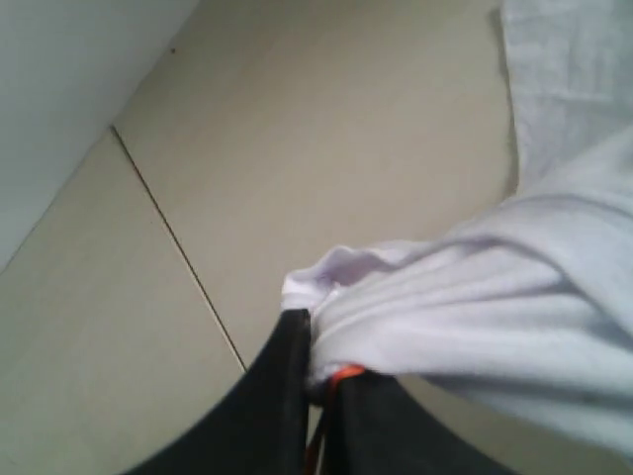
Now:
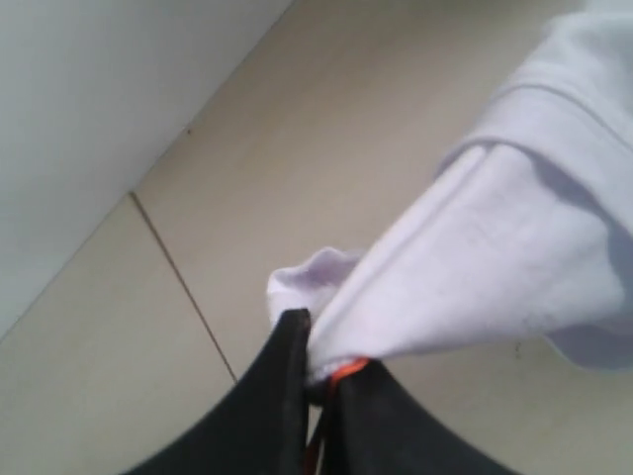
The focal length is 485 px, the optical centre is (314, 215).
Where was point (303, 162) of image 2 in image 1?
[305, 89]
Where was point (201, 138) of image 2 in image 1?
[186, 61]
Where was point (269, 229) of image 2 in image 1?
[266, 169]
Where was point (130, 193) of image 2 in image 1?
[110, 127]
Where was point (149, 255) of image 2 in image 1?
[133, 200]
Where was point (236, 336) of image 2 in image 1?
[232, 292]
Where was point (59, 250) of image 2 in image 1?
[37, 193]
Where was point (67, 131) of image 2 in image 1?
[22, 52]
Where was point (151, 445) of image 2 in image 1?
[143, 407]
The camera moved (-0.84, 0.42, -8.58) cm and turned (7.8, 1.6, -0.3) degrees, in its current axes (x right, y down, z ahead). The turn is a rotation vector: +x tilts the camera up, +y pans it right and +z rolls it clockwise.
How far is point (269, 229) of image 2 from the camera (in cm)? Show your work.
In image 1: (266, 169)
Lens distortion: small
Corrected for the turn = (266, 169) rotated by (-7.8, -1.6, 0.3) degrees = (253, 235)
Parallax in x = 253 − 269 = -16 px
Pixels from centre = 253 − 314 = -61 px
Depth = (focal length × move right − pixels from centre × move ahead) ÷ parallax = (485 × (-0.84) − (-61) × (-8.58)) ÷ (-16) = (-407.4 − 523.38) ÷ (-16) = -930.78 ÷ (-16) = 58.2 cm
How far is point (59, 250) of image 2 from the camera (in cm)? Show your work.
In image 1: (37, 193)
Lens distortion: small
Corrected for the turn = (37, 193) rotated by (-7.8, -1.6, 0.3) degrees = (18, 258)
Parallax in x = 18 − 59 = -41 px
Pixels from centre = 18 − 314 = -296 px
Depth = (focal length × move right − pixels from centre × move ahead) ÷ parallax = (485 × (-0.84) − (-296) × (-8.58)) ÷ (-41) = (-407.4 − 2539.68) ÷ (-41) = -2947.08 ÷ (-41) = 71.9 cm
